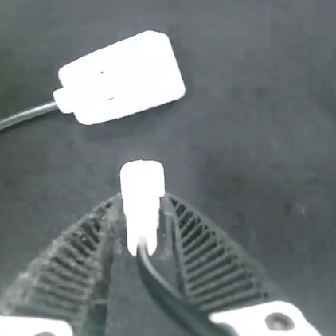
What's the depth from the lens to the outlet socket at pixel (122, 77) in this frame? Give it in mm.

166mm

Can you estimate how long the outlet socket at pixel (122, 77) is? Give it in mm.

61mm

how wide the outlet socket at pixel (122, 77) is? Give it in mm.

33mm

